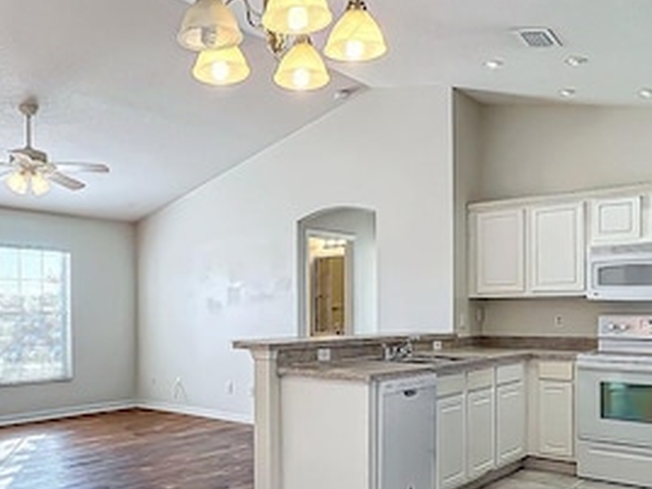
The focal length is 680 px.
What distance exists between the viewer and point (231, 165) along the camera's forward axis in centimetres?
744

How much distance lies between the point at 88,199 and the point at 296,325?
2748 millimetres

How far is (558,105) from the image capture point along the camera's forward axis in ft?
19.9

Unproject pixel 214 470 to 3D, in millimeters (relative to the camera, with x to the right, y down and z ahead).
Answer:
(-870, 1753, 5011)

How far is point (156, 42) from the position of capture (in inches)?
188

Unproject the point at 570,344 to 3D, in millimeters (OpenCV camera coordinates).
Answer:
(1930, 845, 5712)

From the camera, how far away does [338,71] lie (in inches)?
224

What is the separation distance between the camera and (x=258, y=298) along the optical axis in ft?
23.8

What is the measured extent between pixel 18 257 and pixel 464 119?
16.3 feet

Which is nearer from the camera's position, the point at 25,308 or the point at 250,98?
the point at 250,98

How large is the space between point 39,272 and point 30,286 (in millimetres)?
219

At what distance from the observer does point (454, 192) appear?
5.84m

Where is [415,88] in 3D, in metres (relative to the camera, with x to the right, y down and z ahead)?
(0.70, -1.27, 6.03)

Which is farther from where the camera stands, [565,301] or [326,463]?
[565,301]

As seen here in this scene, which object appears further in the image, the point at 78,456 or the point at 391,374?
the point at 78,456

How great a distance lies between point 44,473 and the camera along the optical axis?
4.82 m

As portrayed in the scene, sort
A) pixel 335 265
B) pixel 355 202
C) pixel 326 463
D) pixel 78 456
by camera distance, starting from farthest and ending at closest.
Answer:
1. pixel 335 265
2. pixel 355 202
3. pixel 78 456
4. pixel 326 463

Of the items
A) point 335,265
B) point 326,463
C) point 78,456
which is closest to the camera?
point 326,463

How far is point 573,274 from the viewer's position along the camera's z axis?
17.9 ft

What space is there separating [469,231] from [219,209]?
2.94m

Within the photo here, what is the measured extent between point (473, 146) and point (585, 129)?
86cm

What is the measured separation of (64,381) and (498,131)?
5415 mm

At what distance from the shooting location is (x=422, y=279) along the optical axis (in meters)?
5.92
